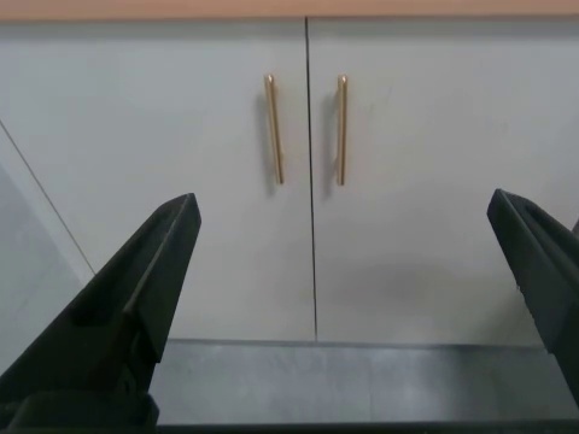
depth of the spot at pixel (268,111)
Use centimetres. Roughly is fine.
Around 49 centimetres.
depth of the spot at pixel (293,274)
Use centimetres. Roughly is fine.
Around 75 centimetres.
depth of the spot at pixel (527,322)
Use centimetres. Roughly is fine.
Around 76 centimetres.
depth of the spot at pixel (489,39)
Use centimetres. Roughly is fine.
Around 42 centimetres.
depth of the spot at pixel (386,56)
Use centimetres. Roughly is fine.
Around 45 centimetres.
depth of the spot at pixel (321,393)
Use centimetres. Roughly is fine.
Around 86 centimetres.
